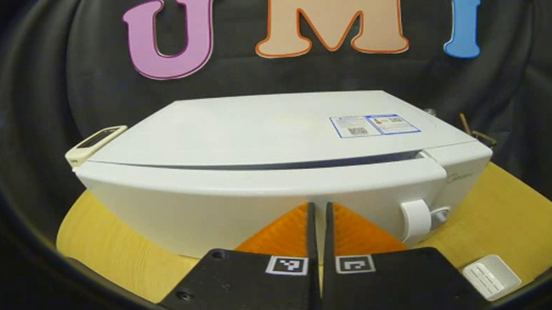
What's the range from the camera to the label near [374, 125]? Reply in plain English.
Measured from the camera, the label near [374, 125] is 0.227 meters away.
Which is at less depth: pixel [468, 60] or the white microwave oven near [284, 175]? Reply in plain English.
Of the two, pixel [468, 60] and the white microwave oven near [284, 175], the one nearest the camera is the white microwave oven near [284, 175].
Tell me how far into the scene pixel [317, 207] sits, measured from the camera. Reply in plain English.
The distance from the camera to pixel [317, 207] comes out to 0.155 meters.
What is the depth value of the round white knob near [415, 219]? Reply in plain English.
The range from the camera to the round white knob near [415, 219] is 0.146 meters.
